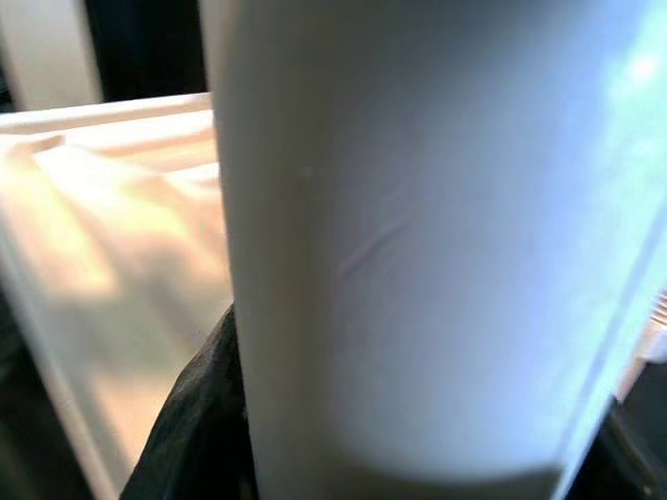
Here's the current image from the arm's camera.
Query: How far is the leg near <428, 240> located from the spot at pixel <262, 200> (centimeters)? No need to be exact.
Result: distance from the leg near <428, 240> to the spot at pixel <262, 200> is roughly 2 cm
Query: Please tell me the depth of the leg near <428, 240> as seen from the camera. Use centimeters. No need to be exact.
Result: The camera sees the leg near <428, 240> at a depth of 5 cm.
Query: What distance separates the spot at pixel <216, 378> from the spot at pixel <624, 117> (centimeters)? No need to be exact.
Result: distance from the spot at pixel <216, 378> to the spot at pixel <624, 117> is roughly 6 cm
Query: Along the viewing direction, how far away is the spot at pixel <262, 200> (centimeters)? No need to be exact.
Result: From the lens, the spot at pixel <262, 200> is about 5 cm away.
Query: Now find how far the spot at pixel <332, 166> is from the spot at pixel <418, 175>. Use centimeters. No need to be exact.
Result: The straight-line distance between the spot at pixel <418, 175> and the spot at pixel <332, 166> is 1 cm.
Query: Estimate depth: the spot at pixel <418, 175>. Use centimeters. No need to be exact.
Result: Measured from the camera, the spot at pixel <418, 175> is 5 cm away.
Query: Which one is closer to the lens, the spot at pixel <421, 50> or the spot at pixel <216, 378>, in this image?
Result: Looking at the spot at pixel <421, 50> and the spot at pixel <216, 378>, what sits nearer the lens is the spot at pixel <421, 50>.
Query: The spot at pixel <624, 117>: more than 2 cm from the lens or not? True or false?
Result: True
